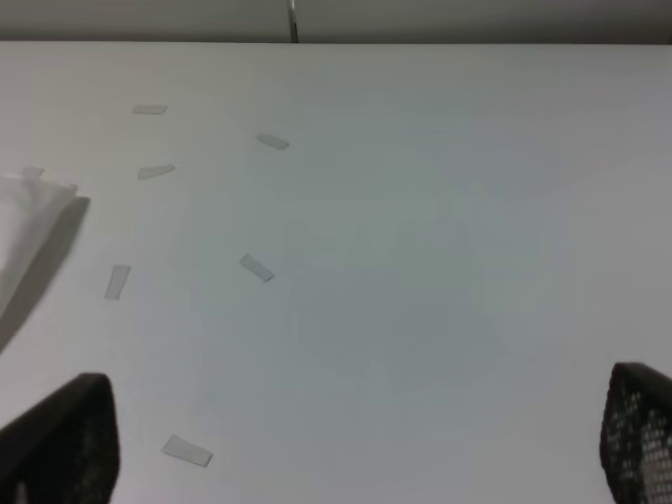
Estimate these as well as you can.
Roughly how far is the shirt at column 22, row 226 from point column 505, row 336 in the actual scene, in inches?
approx 14.2 in
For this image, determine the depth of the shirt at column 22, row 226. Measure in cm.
It's about 48.3 cm away.
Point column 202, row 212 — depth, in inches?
Somewhere near 19.5 in.
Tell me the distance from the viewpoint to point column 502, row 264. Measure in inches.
Maybe 17.5 in.
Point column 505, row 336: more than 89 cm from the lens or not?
Nope
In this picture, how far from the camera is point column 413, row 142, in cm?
Maybe 54.9 cm.
